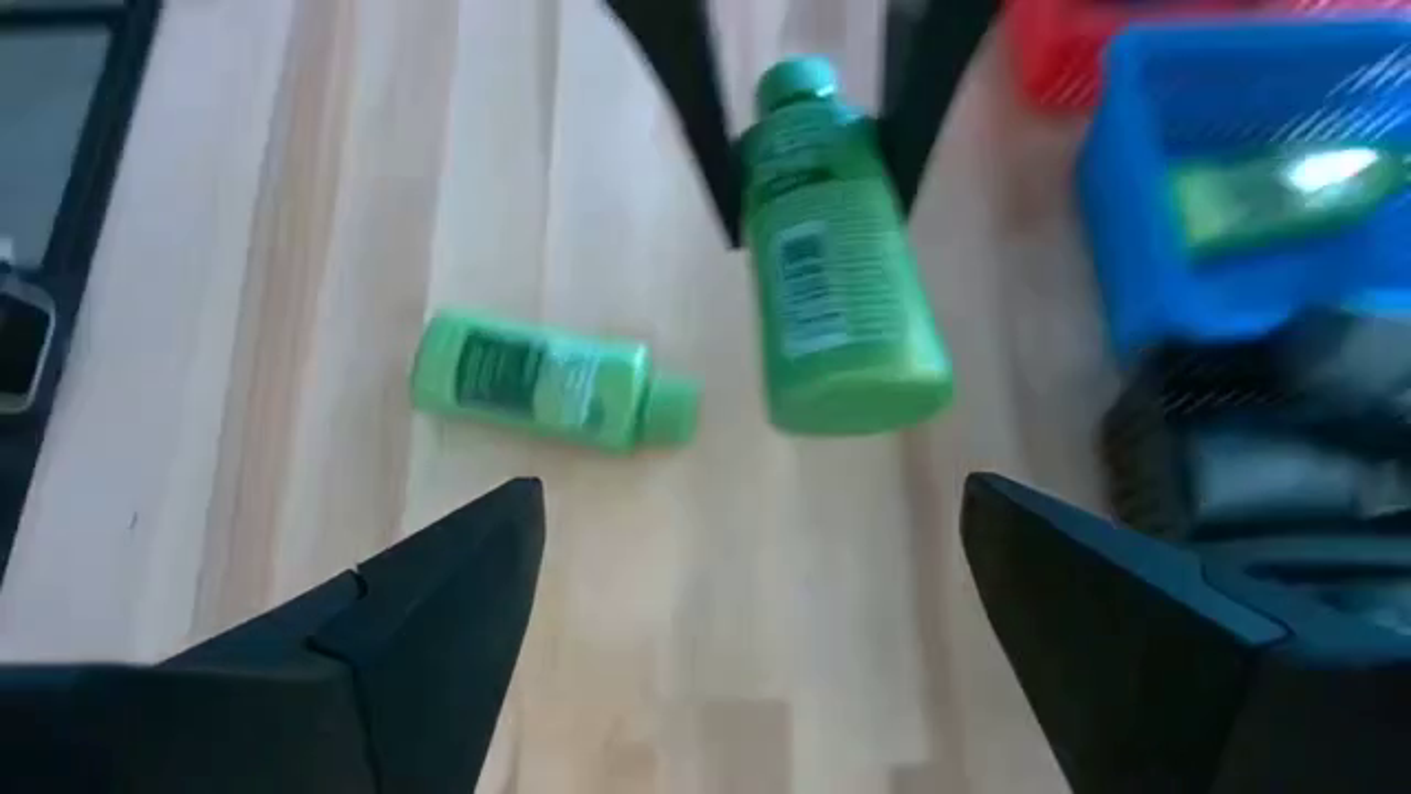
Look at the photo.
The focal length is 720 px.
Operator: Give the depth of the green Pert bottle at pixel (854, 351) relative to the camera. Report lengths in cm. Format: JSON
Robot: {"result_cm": 14}
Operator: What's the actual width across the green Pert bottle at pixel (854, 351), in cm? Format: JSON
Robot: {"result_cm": 3}
